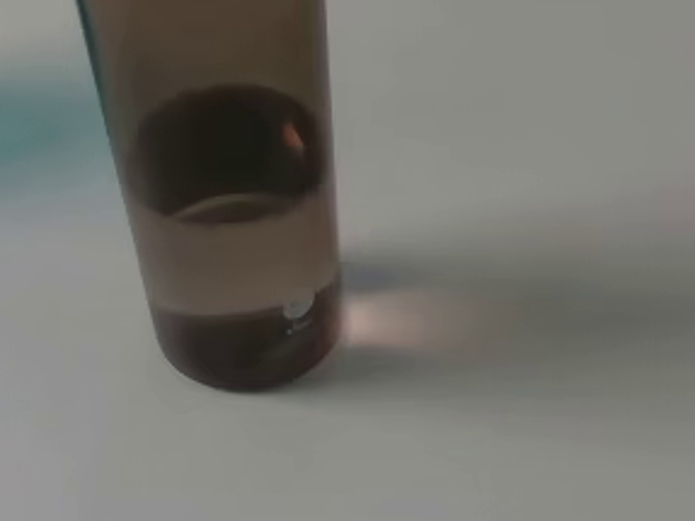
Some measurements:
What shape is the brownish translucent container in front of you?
A tall cylinder
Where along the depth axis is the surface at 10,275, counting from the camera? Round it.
49 centimeters.
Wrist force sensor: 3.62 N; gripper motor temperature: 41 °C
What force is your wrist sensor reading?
My wrist force sensor is reading 3.62 N.
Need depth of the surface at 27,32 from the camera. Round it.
58 centimeters.
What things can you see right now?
I can see a brownish see-through container standing on a pale surface, its shadow, and a blurry teal patch.
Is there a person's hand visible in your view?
No, there is no hand in view.
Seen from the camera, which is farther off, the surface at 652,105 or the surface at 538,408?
The surface at 652,105.
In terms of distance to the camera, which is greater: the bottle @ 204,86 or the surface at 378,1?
The surface at 378,1.
